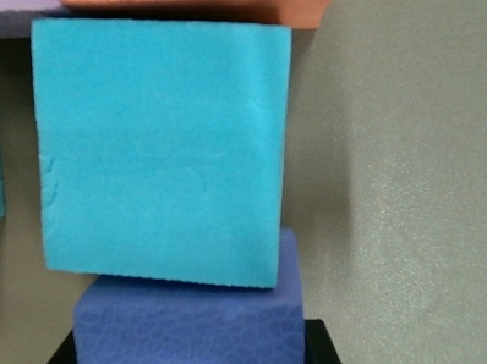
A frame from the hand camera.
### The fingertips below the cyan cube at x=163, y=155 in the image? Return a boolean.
true

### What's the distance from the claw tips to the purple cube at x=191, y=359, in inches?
1.6

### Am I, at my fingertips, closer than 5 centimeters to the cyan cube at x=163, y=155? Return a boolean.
false

